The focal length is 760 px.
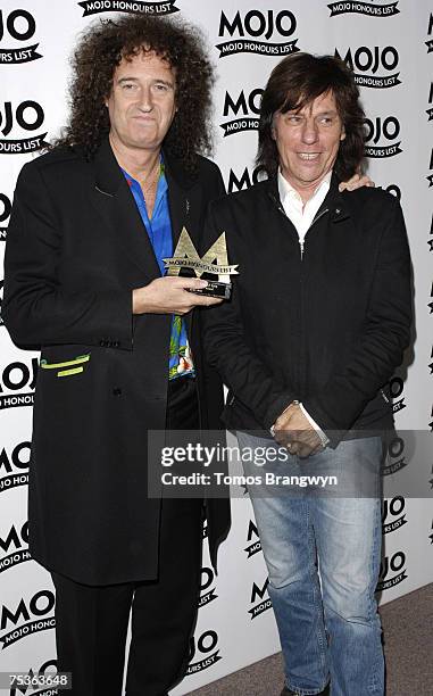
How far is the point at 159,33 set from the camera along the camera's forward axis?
1.92 m

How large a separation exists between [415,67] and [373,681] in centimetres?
214

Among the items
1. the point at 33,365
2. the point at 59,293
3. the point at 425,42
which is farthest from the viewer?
the point at 425,42

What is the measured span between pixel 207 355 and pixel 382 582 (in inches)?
63.6

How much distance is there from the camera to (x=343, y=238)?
1986 millimetres

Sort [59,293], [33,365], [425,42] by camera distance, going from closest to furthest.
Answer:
[59,293], [33,365], [425,42]

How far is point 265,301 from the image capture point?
2.01 m

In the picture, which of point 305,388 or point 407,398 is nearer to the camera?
point 305,388

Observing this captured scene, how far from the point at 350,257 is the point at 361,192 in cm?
21

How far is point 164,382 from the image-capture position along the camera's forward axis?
6.41 feet

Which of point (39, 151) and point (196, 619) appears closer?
point (39, 151)

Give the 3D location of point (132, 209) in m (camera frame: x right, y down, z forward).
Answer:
(-0.21, -0.35, 1.91)

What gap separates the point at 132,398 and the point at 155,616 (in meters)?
0.75

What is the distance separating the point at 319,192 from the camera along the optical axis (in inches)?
80.4

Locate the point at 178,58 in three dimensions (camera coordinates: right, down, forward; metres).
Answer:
(-0.10, -0.74, 1.95)

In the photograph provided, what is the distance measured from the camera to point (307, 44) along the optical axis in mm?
2594

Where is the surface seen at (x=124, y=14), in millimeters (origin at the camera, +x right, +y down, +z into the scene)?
(-267, -967, 2207)

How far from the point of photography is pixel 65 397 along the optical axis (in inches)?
77.4

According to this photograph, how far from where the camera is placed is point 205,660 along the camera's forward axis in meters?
2.74

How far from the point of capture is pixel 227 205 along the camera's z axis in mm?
2084

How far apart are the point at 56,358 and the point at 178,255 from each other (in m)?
0.43

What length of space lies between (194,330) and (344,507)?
0.62 metres
